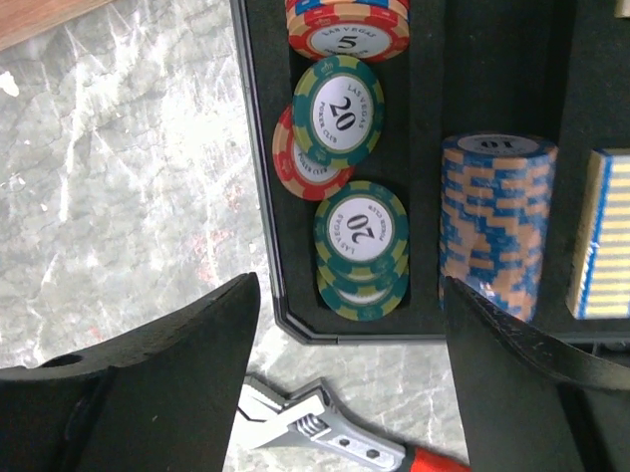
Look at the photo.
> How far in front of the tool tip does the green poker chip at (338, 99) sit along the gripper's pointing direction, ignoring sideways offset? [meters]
0.052
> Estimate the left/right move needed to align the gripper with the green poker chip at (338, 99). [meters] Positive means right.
-0.005
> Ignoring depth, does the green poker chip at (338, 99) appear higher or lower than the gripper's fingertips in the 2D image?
higher
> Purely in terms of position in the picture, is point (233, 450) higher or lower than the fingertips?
lower
